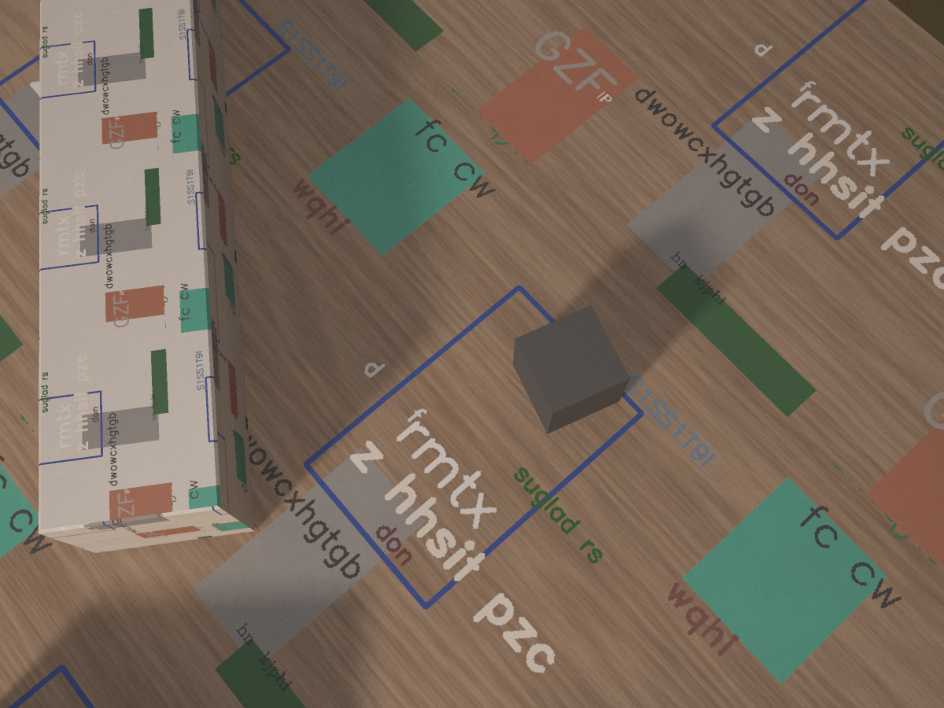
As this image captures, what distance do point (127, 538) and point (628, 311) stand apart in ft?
0.55

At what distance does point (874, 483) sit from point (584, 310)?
0.341 ft

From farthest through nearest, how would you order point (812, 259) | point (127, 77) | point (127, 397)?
point (812, 259)
point (127, 77)
point (127, 397)

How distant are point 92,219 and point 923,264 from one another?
0.855ft

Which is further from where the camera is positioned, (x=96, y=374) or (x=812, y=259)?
(x=812, y=259)

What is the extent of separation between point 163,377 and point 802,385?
0.19 metres

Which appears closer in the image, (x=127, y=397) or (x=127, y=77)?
(x=127, y=397)

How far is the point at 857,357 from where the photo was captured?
12.40 inches

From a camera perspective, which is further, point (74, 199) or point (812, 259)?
point (812, 259)

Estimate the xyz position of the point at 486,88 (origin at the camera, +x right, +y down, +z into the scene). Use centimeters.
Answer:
(0.5, -9.3, 34.8)

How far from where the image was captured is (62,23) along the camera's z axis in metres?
0.31

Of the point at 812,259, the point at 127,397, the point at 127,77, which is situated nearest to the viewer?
the point at 127,397

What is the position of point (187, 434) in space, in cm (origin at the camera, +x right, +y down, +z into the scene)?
(-7.6, 2.2, 26.6)

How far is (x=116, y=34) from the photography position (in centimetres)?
30.7

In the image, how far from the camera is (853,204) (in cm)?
33.2

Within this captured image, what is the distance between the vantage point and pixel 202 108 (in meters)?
0.30

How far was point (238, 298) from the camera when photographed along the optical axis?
1.056ft

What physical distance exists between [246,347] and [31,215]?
8.9 centimetres

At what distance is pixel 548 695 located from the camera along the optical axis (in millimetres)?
284

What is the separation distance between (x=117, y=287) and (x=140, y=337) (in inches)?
0.67

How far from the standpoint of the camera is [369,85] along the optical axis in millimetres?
349

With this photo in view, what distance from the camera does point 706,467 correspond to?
0.30m

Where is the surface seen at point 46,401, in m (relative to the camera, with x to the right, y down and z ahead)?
(-0.116, 0.013, 0.270)
